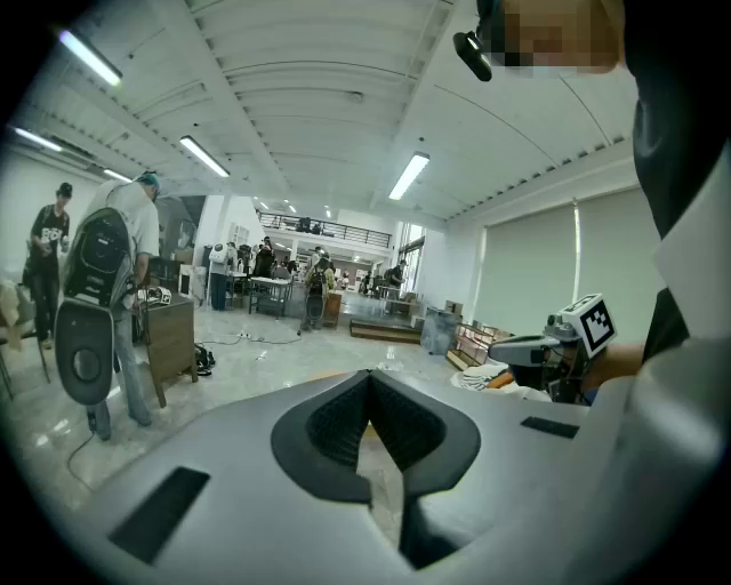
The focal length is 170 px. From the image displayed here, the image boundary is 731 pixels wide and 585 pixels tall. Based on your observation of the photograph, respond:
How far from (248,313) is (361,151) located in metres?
3.709

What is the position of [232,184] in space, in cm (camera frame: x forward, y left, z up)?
(316.4, 317.4, 247.4)

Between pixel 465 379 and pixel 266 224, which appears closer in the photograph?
pixel 465 379

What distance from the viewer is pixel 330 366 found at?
6.803 feet

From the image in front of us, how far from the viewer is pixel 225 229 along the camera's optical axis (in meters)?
3.514

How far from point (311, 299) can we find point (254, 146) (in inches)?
103.60

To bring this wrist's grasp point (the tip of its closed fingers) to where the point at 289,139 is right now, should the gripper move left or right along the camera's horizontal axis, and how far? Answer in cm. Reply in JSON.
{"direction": "left", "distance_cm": 107.4}

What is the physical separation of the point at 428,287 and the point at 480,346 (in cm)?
233.3

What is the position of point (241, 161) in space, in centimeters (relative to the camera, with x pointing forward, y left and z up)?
(233.3, 225.8, 230.9)

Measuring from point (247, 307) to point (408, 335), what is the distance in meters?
3.784

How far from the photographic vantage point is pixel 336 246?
198.94 inches

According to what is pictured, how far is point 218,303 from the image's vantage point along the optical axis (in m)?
2.959

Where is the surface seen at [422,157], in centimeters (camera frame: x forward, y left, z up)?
(156.7, -61.9, 142.3)

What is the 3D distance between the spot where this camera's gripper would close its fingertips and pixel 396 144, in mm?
2520

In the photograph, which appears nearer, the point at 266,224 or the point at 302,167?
the point at 302,167

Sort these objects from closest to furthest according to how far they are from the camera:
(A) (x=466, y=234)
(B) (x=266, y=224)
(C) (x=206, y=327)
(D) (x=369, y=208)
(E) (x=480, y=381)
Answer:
1. (E) (x=480, y=381)
2. (C) (x=206, y=327)
3. (A) (x=466, y=234)
4. (D) (x=369, y=208)
5. (B) (x=266, y=224)

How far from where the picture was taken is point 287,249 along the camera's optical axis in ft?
17.141

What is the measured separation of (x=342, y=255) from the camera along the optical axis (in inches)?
205.67

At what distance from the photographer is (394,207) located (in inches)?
145.75

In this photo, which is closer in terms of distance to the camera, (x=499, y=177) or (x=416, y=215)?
(x=499, y=177)

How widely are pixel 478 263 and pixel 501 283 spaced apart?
2.160ft

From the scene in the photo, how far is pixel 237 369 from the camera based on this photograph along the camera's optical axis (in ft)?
4.914

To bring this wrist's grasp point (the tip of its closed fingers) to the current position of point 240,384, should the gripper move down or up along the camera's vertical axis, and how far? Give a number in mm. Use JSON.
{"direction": "down", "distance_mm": 865}

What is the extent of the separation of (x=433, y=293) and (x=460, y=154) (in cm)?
316.1

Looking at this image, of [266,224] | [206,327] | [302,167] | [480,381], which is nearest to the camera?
[480,381]

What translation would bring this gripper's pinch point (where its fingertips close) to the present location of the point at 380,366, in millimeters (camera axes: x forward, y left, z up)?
(2173, -213, -1046)

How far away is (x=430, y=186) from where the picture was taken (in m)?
2.638
